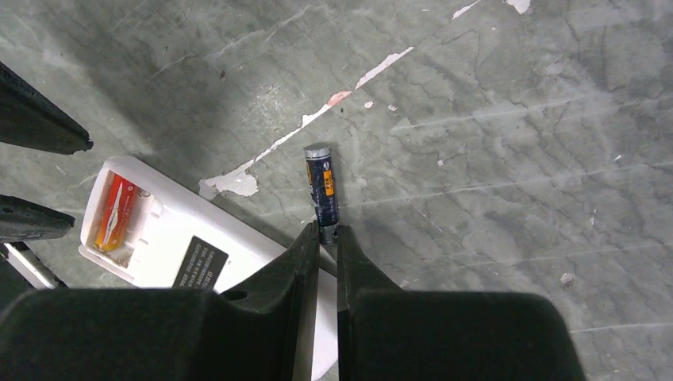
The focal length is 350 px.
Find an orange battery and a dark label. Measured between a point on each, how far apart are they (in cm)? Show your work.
Orange battery: pixel (122, 194), depth ≈ 14.8 cm
Dark label: pixel (201, 266), depth ≈ 14.8 cm
Offset across the image ≈ 4.6 cm
Depth offset = 14.8 - 14.8 = 0.0 cm
Distance = sqrt(offset across the image^2 + depth offset^2) = sqrt(4.6^2 + 0.0^2) = 4.6 cm
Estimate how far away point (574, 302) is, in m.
0.148
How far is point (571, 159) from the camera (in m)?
0.128
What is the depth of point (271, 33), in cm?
12.9
